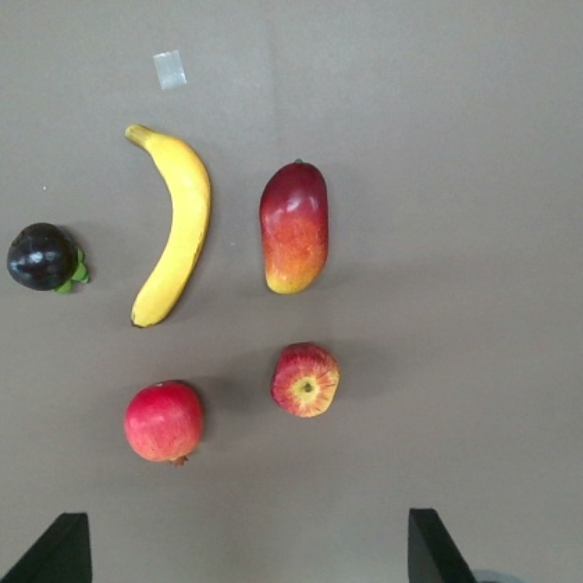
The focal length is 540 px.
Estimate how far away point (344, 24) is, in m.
0.481
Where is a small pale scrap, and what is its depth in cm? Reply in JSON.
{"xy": [169, 68], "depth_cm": 48.6}
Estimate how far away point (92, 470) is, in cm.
59.9
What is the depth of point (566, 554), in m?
0.651
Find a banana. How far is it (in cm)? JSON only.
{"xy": [185, 174], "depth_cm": 48.5}
